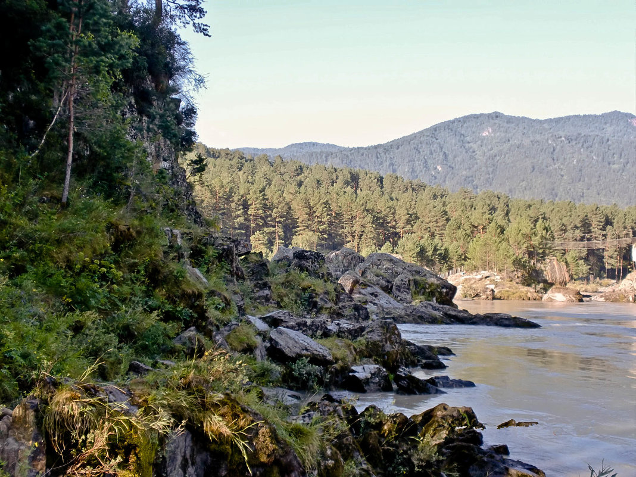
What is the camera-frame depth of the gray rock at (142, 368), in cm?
700.4
